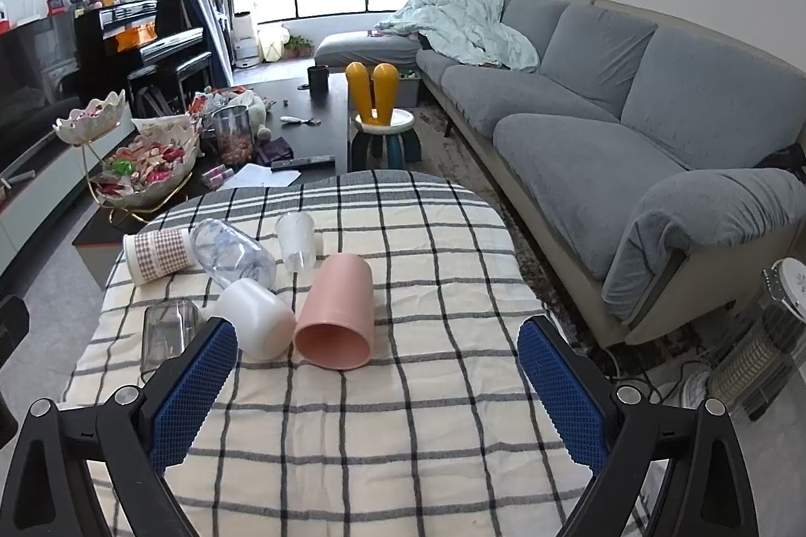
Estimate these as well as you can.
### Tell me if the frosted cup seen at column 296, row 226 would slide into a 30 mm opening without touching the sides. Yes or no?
no

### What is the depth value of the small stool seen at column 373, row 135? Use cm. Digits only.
157.2

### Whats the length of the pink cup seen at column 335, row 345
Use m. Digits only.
0.120

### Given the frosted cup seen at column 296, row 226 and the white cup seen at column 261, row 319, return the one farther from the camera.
frosted cup

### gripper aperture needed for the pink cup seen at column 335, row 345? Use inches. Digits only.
2.6

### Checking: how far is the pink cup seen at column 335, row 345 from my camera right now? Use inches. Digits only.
13.1

